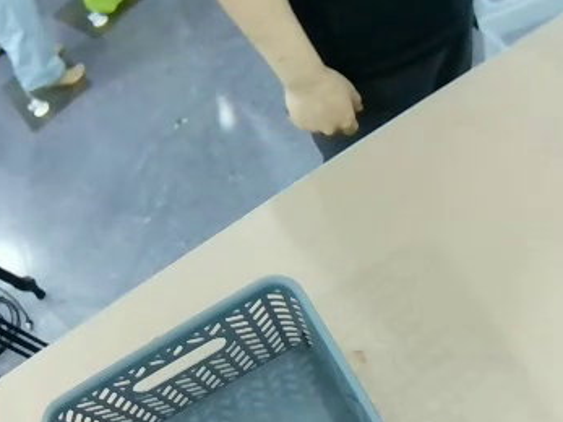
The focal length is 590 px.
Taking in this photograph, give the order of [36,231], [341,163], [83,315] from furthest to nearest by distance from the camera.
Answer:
1. [36,231]
2. [83,315]
3. [341,163]

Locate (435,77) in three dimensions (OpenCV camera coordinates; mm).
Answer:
(220, -193, 810)

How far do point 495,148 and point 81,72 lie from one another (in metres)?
1.874

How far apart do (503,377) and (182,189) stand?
4.578 feet

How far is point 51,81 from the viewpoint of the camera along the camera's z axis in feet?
6.610

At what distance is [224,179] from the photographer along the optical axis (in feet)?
5.696

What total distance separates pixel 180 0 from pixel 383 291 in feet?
6.542

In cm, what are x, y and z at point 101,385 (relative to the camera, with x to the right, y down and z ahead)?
(-13.3, 12.8, 40.8)

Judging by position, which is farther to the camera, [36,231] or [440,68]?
[36,231]

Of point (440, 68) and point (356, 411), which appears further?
point (440, 68)

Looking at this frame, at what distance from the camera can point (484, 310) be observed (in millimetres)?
498

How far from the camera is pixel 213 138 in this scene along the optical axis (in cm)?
182.6

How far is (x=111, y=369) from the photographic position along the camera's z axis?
0.409m

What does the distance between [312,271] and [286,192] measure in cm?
9.4

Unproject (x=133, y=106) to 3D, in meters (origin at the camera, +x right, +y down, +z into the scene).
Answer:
(-0.506, -0.370, 1.985)

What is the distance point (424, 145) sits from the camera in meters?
0.595

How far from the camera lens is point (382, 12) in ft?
2.196

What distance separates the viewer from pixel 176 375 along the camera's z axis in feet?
1.480

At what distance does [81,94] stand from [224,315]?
1.877m

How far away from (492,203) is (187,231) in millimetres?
1224

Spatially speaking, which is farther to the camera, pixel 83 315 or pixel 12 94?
pixel 12 94

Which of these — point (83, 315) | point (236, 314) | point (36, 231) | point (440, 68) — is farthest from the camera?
point (36, 231)

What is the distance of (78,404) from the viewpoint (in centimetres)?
41.2
